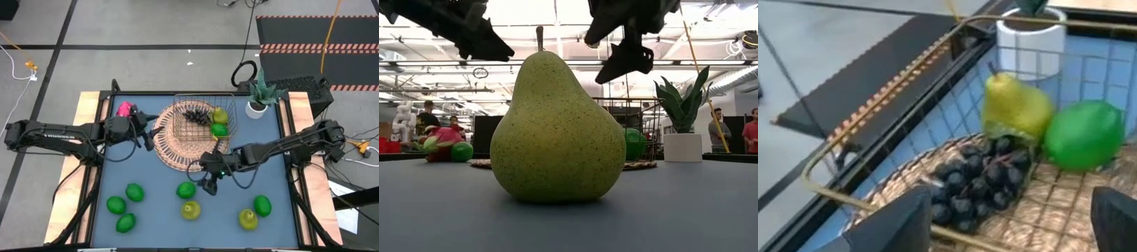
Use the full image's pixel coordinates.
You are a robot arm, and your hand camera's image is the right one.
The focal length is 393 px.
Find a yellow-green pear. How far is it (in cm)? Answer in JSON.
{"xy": [1014, 107], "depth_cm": 40.2}
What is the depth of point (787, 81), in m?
2.52
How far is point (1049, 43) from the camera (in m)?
0.53
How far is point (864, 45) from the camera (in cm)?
268.2
